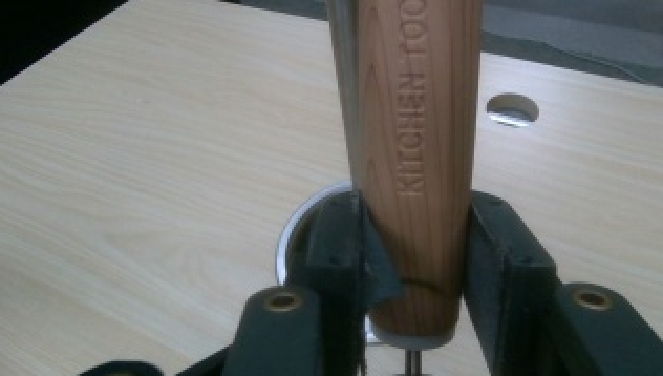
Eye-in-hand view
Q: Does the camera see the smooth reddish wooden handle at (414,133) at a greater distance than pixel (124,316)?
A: No
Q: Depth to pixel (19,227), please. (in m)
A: 0.407 meters
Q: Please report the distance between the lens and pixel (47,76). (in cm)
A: 53.9 centimeters
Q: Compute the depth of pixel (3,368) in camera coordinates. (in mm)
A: 330 millimeters
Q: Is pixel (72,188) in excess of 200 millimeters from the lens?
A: Yes
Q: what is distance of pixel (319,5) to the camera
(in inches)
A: 73.1 inches
